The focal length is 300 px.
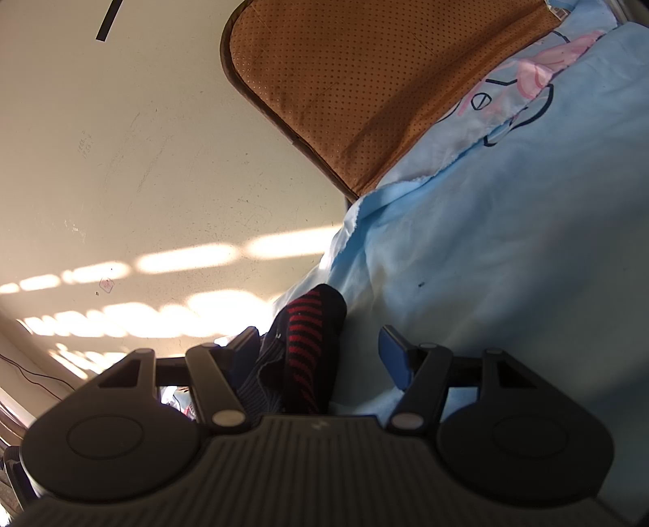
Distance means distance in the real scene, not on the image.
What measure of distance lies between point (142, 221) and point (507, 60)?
17.33 inches

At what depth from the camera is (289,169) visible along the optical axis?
290 mm

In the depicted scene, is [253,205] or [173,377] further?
[253,205]

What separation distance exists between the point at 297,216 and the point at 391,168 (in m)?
0.111

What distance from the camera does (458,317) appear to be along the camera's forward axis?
0.420 feet

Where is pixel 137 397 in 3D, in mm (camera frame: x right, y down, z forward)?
(-46, 31, 65)

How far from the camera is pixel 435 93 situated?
0.708 ft

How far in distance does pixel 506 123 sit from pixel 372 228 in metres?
0.138

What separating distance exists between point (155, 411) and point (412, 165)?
0.246m

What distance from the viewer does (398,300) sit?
171 millimetres

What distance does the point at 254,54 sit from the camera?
212 mm

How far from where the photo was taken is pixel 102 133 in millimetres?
276

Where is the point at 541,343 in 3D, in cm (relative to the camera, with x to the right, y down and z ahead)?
(8.3, 2.5, 8.9)

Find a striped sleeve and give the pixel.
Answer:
(308, 337)

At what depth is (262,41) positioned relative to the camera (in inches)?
8.05

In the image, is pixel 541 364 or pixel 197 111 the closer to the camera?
pixel 541 364

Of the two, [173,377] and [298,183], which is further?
[298,183]

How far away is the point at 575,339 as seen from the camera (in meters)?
0.077
